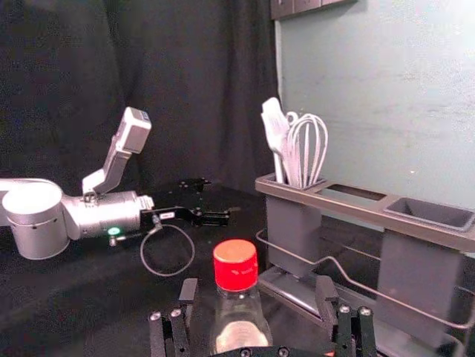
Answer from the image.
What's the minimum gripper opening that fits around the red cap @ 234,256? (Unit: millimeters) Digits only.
28
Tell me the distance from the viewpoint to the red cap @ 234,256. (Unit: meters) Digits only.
0.192
